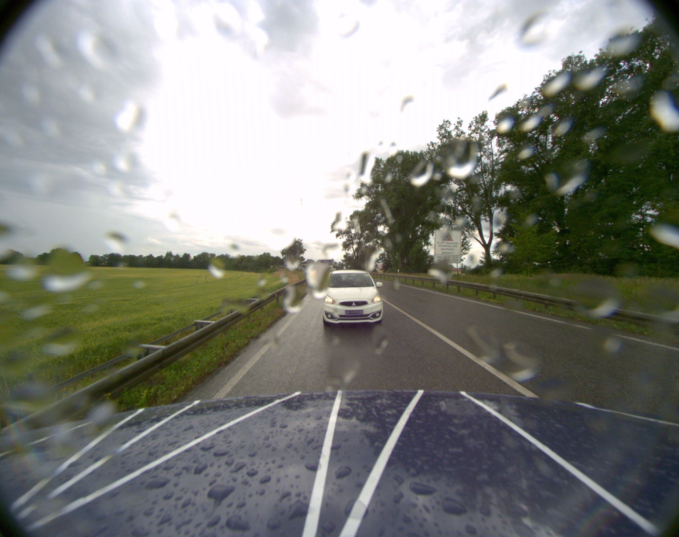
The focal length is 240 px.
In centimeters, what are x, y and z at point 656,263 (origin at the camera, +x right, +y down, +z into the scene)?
(3023, -68, 2282)

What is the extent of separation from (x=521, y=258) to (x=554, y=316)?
45.9ft

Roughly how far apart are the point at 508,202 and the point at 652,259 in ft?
89.7

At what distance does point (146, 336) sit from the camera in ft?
26.6

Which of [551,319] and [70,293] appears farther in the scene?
[70,293]

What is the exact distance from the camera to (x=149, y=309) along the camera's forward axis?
48.6 feet

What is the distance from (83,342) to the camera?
25.3 feet

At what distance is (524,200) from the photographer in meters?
48.3

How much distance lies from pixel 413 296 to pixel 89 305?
20723 millimetres

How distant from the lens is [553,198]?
3387cm

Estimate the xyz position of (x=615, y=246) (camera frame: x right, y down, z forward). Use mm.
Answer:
(28587, -2540, 24781)

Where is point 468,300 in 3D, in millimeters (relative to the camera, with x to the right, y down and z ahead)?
(5968, 1371, 11149)

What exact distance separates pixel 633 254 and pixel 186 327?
1513 inches

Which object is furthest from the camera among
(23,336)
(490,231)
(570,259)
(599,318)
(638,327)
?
(490,231)

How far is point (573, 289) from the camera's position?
1225 centimetres

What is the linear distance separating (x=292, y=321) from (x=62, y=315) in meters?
13.5

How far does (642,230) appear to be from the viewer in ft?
75.3

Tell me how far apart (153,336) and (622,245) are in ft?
140

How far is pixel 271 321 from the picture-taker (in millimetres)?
7374

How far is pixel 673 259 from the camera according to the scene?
22.0 m

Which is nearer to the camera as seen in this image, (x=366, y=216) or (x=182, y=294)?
(x=182, y=294)

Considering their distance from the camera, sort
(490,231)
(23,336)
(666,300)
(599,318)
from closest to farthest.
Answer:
1. (599,318)
2. (23,336)
3. (666,300)
4. (490,231)
